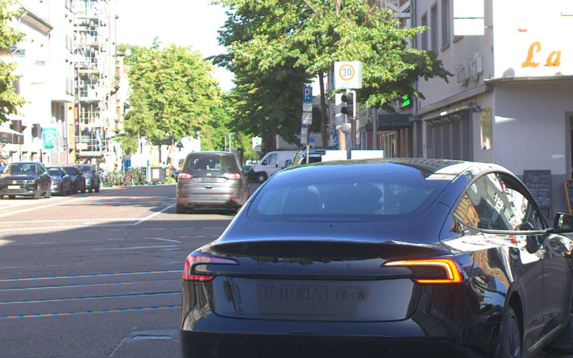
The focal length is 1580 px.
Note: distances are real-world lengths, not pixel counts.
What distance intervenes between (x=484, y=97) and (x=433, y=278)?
112 ft

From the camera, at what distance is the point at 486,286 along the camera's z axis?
810cm

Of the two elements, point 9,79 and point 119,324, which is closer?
point 119,324

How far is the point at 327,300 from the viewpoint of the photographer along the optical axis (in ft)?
25.9

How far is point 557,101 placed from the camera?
36689 mm

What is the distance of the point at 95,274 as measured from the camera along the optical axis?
1927cm

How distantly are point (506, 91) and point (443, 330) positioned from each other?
29790mm

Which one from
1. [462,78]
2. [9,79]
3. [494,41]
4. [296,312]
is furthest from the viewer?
[9,79]

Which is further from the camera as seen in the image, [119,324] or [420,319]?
[119,324]

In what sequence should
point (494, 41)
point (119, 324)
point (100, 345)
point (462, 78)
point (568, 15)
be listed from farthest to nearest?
point (462, 78)
point (494, 41)
point (568, 15)
point (119, 324)
point (100, 345)

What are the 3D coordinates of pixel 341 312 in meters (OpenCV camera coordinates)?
(0.27, 0.66, 7.82)

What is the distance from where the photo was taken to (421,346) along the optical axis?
7.80 m

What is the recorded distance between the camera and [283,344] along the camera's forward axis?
7974mm

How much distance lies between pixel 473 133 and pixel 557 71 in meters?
8.84

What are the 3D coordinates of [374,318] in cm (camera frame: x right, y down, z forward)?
(44, 68, 782)

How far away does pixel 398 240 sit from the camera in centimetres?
793

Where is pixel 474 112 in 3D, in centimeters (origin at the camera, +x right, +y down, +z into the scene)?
(515, -180, 4319)

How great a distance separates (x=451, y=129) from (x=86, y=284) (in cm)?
3367

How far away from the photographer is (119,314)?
46.9 ft

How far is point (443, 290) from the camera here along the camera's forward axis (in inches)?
310

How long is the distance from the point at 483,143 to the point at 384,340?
116 ft

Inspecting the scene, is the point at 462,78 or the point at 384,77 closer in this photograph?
the point at 384,77

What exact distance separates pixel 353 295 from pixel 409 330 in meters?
0.33
